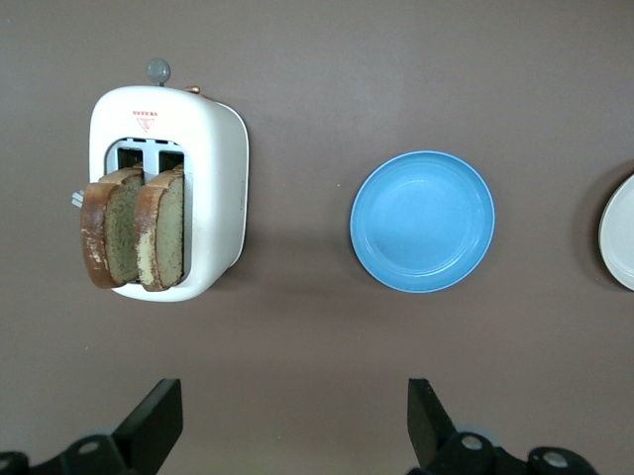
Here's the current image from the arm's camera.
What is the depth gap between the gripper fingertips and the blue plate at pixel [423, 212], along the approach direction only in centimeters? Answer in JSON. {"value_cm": 38.7}
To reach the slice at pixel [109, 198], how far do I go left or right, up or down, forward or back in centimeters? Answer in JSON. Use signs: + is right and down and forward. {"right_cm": -17.1, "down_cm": -8.5, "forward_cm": 17.1}
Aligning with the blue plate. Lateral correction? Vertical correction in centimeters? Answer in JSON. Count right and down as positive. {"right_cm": 15.6, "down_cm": -7.1}
